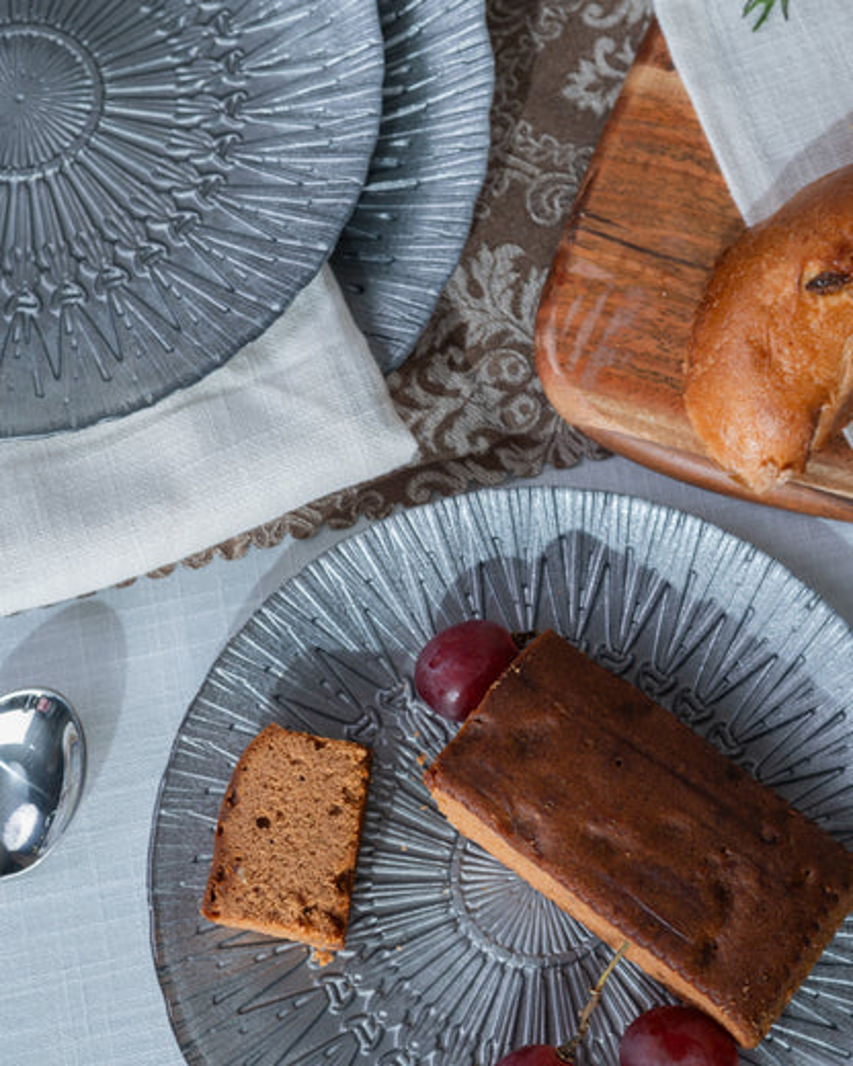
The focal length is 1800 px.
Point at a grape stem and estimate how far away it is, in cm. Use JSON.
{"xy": [589, 1009], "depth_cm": 44.9}
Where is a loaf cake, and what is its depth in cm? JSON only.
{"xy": [290, 839], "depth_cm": 46.6}
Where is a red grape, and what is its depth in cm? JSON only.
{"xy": [462, 667], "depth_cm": 46.1}
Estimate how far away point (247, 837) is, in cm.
46.5
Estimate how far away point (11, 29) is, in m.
0.47
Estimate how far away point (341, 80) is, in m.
0.46
